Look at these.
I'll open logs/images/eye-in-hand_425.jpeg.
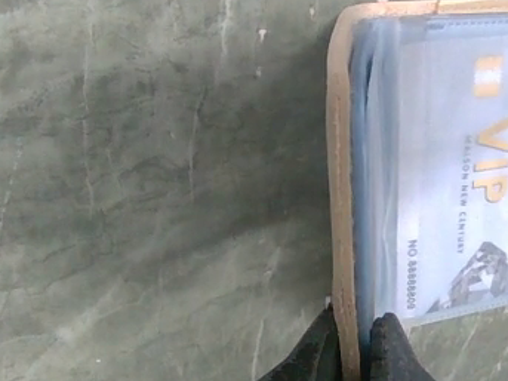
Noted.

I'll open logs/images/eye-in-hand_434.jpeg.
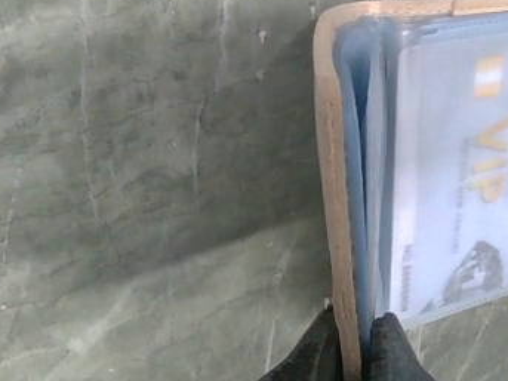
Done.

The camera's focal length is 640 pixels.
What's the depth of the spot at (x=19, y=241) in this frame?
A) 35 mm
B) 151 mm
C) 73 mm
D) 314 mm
B
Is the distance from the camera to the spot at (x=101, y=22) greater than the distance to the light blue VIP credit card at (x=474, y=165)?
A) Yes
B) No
B
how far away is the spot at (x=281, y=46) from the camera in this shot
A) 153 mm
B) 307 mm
A
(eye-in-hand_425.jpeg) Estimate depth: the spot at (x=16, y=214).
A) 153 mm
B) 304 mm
A
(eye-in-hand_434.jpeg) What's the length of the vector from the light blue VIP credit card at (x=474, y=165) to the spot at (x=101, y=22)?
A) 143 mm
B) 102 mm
B
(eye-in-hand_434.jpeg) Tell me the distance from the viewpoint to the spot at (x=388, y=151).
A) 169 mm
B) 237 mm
A
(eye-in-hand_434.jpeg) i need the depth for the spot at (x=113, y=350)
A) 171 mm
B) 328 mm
A
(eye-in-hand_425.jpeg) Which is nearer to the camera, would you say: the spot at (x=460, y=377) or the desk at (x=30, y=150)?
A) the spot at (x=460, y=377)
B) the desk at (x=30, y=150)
B
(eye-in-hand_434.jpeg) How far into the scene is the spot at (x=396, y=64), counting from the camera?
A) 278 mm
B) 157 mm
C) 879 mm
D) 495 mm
B
